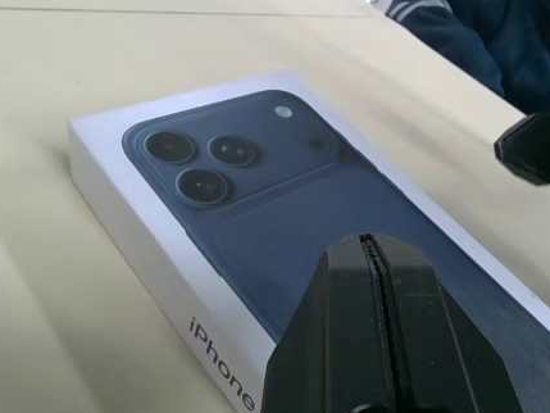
Prompt: Please determine how far apart the white side wall at (153, 269) and the dark jacket at (536, 26) are. Reply in plain English.
Response: Looks like 99.0 cm.

Prompt: What's the depth to the dark jacket at (536, 26)? Reply in plain English.
Response: I'd say 91.0 cm.

Prompt: Checking: how far is the spot at (486, 14) from the spot at (262, 282)? Reply in plain English.
Response: It comes to 95.3 cm.

Prompt: depth from camera for the white side wall at (153, 269)
Reply in plain English.
Response: Close to 15.0 cm.

Prompt: Find the depth of the spot at (33, 380). Reply in plain English.
Response: Around 12.5 cm.

Prompt: Need depth of the spot at (475, 350) from the camera. Reply in plain English.
Response: Approximately 6.5 cm.

Prompt: Judging from the image, how far is the spot at (33, 380) from the spot at (475, 350)? Reply in plain English.
Response: 10.5 cm or so.

